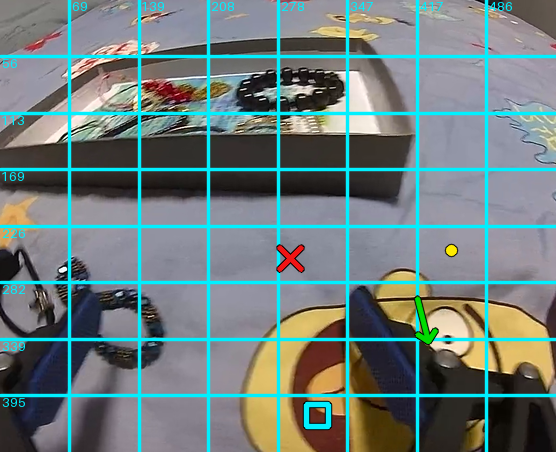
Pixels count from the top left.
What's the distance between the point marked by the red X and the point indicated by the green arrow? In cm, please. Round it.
7
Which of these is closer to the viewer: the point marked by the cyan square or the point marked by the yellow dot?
point marked by the cyan square
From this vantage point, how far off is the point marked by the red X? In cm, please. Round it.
14
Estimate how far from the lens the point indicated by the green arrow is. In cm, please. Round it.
12
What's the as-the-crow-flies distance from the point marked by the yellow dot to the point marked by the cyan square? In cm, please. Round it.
9
